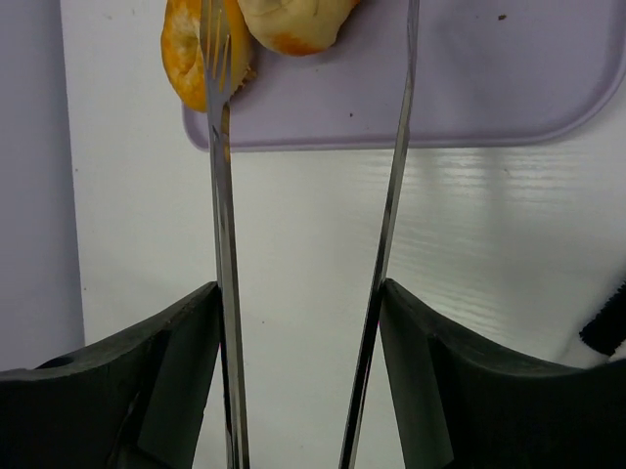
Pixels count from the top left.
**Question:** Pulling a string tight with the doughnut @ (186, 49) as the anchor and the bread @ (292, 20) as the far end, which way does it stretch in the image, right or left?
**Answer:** right

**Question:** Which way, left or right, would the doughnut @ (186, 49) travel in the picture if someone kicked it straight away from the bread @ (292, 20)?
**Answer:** left

